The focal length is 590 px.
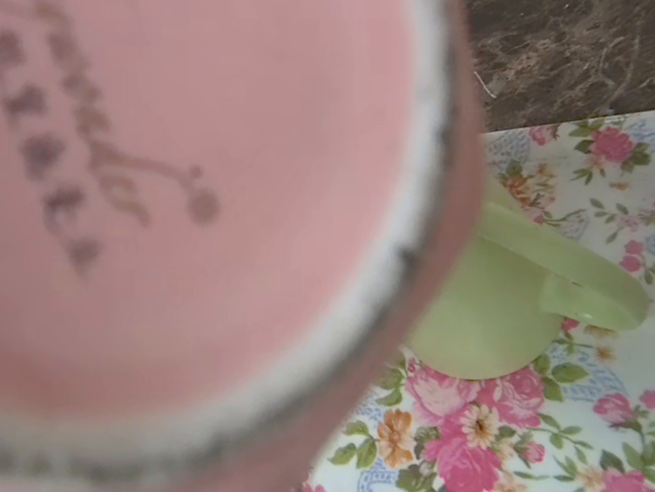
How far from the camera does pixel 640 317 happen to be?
0.999 feet

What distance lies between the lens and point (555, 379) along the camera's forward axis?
1.025 feet

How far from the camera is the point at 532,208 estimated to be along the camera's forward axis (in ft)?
1.155

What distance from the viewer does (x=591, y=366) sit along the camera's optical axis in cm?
30.8

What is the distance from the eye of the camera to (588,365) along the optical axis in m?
0.308

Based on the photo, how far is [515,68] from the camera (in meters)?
0.404

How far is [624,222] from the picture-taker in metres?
0.328

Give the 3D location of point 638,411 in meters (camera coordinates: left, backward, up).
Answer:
(-0.112, -0.293, -0.056)

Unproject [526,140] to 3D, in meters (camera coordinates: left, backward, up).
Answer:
(-0.101, -0.365, 0.057)

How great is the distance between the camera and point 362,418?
345mm

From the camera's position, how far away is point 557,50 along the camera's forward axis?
0.395 m

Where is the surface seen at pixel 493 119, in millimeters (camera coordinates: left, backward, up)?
(-93, -395, 73)
